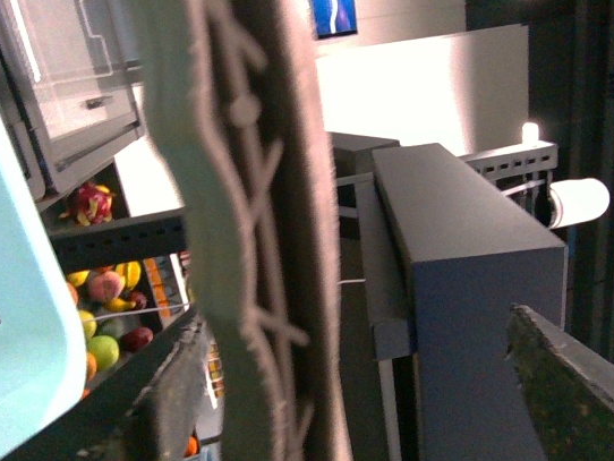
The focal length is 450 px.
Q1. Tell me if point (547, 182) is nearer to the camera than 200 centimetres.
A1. yes

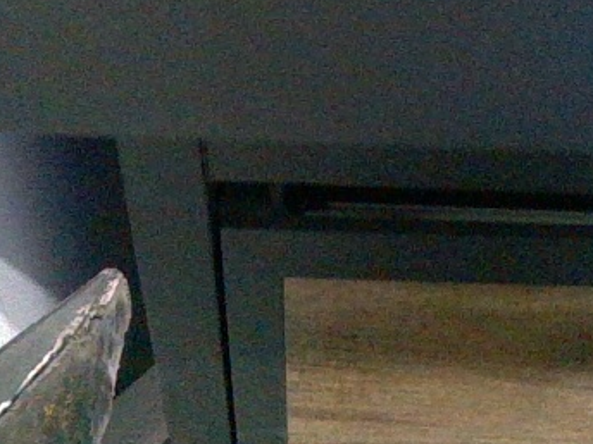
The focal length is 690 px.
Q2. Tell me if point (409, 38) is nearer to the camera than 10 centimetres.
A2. no

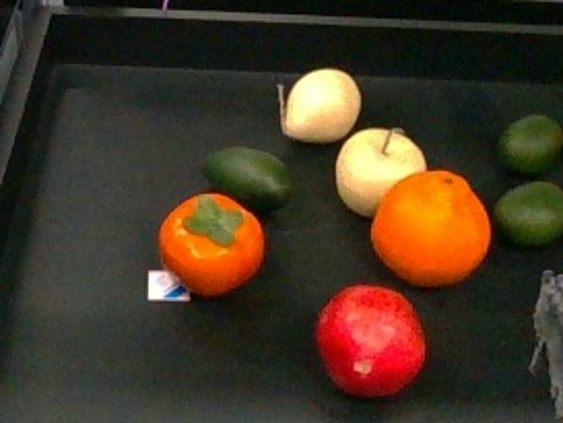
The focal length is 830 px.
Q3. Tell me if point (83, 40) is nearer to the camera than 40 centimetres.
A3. no

